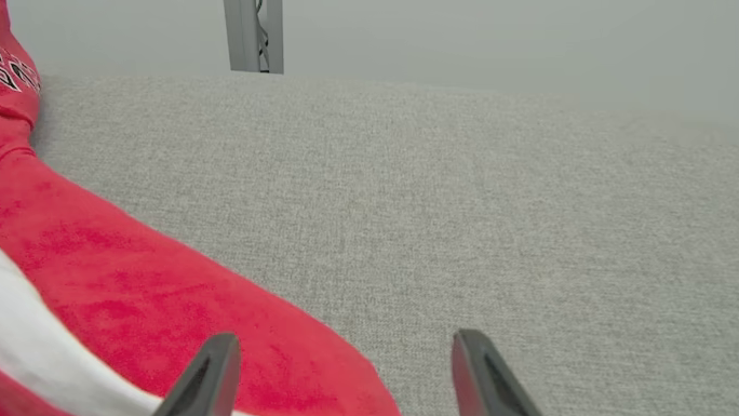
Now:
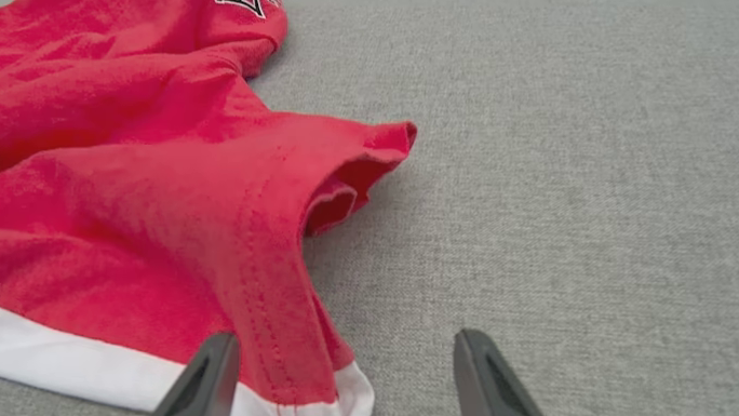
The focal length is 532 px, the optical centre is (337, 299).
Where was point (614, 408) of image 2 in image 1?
out of view
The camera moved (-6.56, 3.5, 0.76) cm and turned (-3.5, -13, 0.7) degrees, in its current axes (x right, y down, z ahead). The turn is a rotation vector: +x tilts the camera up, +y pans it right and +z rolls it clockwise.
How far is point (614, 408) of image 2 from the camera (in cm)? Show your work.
In image 1: out of view, so can't triangulate
Depth ≈ 12.4 cm
